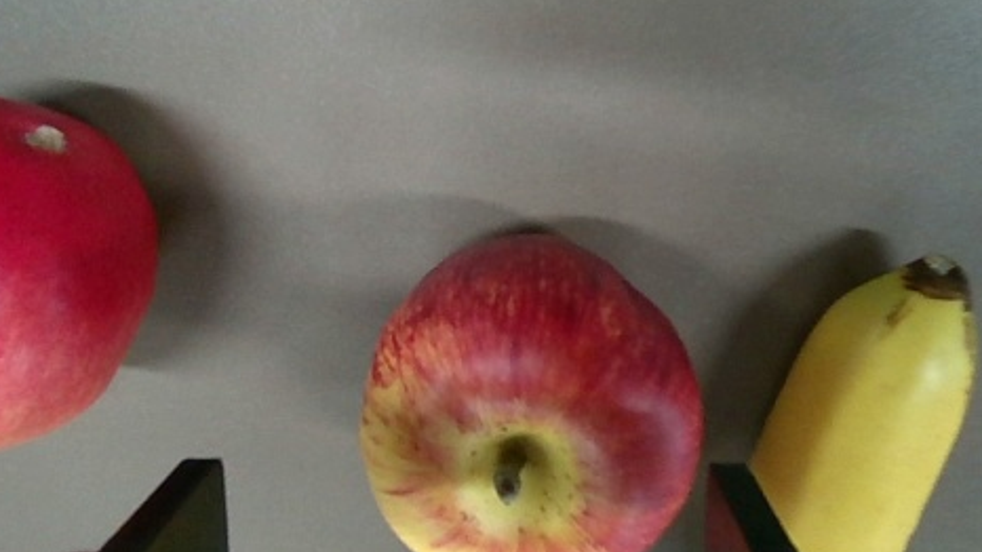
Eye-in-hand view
**Question:** To approach the banana near (x=871, y=411) from its side facing toward the gripper, should you come in from the left or right, in the camera's view?
**Answer:** left

**Question:** To spot the banana near (x=871, y=411) near the beginning of an edge-to-edge sweep of the photo, should the sweep begin at the left or right edge?
**Answer:** right

